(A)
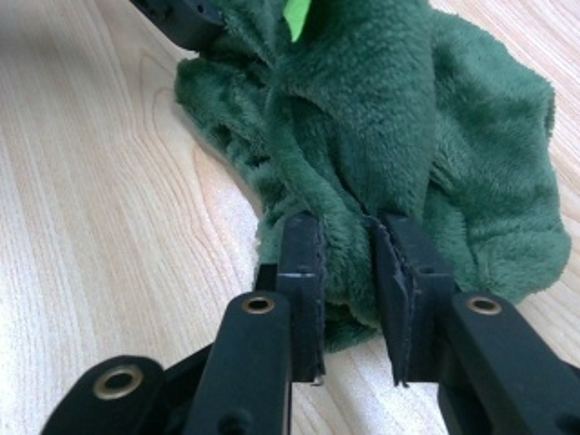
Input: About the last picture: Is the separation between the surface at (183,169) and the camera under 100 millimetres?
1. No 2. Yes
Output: 1.
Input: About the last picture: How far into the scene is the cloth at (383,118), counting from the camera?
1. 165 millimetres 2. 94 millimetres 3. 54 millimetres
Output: 2.
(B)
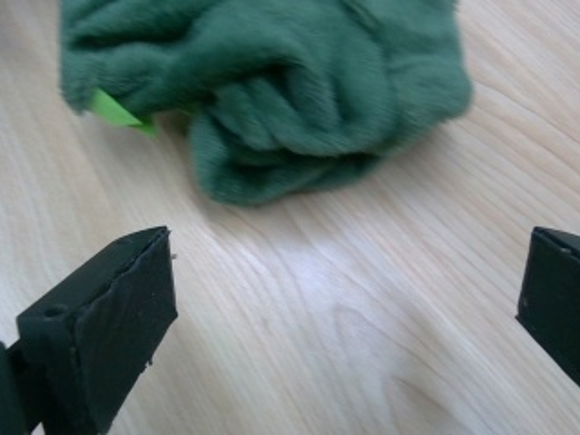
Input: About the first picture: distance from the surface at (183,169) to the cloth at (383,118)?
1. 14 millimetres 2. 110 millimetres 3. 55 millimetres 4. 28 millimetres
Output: 2.
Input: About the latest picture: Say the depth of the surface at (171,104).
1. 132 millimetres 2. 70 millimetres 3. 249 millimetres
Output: 1.
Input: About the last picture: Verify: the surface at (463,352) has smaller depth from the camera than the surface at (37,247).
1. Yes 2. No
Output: 1.
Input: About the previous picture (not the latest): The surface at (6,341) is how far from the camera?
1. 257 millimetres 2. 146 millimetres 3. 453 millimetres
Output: 2.
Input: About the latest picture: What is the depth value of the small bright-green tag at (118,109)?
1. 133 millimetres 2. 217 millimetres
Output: 1.
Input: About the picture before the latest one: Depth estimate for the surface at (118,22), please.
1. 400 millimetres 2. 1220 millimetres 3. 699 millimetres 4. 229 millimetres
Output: 4.
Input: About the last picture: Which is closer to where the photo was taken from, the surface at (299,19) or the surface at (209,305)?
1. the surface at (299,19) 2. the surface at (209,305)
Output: 1.
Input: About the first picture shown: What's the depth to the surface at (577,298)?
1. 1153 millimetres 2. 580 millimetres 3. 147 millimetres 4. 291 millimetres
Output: 3.
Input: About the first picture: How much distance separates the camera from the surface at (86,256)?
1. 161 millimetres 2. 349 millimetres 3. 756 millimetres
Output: 1.
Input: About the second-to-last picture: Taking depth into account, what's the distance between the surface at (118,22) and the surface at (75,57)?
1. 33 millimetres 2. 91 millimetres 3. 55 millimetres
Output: 1.
